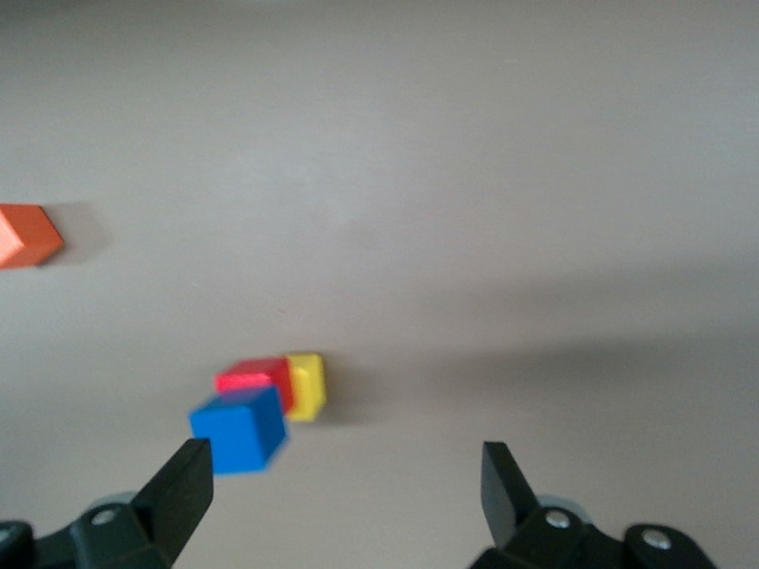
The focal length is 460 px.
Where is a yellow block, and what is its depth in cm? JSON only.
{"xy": [306, 366], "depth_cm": 42.9}
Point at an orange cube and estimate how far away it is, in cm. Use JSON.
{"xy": [30, 237], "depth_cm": 45.3}
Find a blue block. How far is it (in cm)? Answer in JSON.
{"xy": [243, 423], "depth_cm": 32.0}
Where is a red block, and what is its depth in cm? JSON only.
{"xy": [249, 373], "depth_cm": 37.4}
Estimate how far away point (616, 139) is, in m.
0.394
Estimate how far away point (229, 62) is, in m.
0.435
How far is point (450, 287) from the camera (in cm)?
43.4
